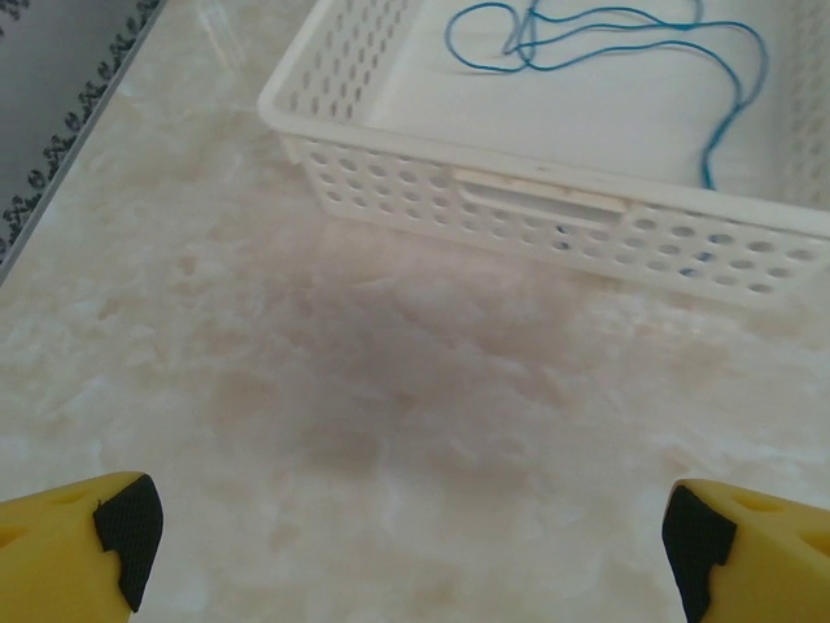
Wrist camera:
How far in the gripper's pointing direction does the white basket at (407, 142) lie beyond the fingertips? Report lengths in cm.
14.3 cm in the pointing direction.
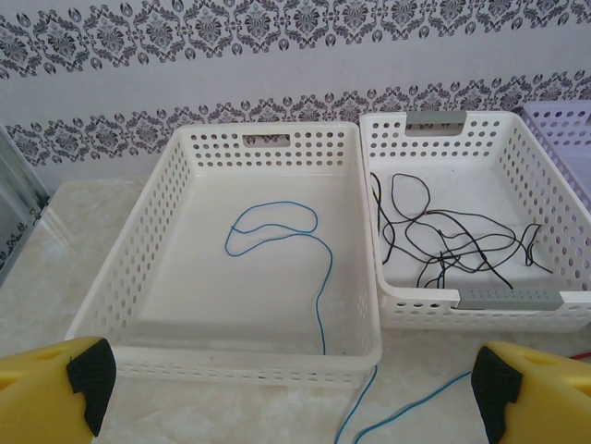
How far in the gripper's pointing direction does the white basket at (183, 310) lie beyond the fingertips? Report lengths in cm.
24.6 cm in the pointing direction.
